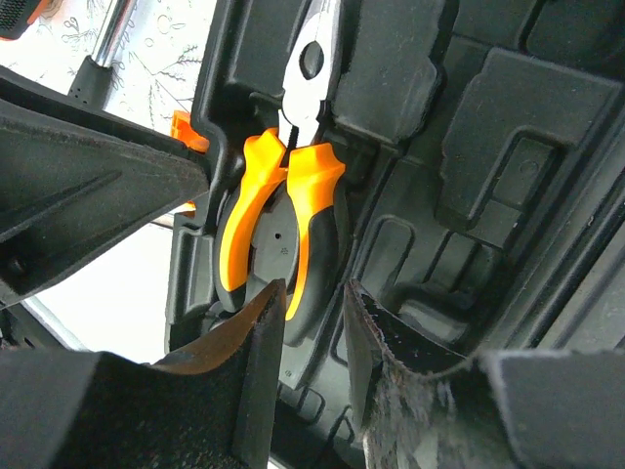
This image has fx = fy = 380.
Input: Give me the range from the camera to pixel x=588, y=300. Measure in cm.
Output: 12.1 centimetres.
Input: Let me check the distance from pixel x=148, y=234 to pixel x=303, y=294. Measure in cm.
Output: 13.0 centimetres.
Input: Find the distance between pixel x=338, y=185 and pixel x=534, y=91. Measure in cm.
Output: 7.4 centimetres.
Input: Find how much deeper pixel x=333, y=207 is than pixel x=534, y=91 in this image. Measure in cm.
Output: 3.8 centimetres.
